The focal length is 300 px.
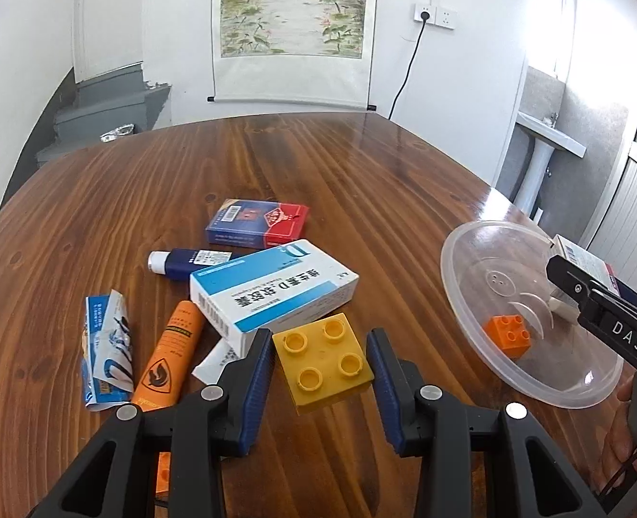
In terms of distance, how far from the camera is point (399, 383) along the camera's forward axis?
0.259 feet

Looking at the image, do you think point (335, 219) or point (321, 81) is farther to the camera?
point (321, 81)

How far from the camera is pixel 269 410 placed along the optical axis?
6.43 inches

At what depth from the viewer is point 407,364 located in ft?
0.29

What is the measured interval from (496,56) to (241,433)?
138.6 centimetres

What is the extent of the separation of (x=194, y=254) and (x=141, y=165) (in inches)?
12.99

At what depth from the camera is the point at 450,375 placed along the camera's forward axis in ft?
0.61

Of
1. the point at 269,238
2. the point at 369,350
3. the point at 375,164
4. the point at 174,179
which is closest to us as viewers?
the point at 369,350

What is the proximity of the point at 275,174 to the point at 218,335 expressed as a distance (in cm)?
26.8

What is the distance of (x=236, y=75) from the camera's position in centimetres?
111.9

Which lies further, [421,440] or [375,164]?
[375,164]

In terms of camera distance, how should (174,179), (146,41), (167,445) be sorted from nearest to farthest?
(167,445), (174,179), (146,41)

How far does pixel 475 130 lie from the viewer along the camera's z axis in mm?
1059

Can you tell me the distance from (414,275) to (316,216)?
127 mm

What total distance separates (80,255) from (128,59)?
1688 millimetres

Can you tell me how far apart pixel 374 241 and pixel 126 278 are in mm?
249

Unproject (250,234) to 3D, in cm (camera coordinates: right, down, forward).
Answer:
(-6.3, -2.3, 26.7)

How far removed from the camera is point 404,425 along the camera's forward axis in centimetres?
6.5

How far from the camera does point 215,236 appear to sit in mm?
274

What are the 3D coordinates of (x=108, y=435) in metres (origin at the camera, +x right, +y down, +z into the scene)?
(-0.053, 0.044, 0.050)

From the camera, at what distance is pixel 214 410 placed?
0.07 metres

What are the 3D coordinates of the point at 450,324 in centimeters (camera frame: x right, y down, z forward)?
(10.8, 5.4, 22.1)

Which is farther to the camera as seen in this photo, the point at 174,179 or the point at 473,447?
the point at 174,179
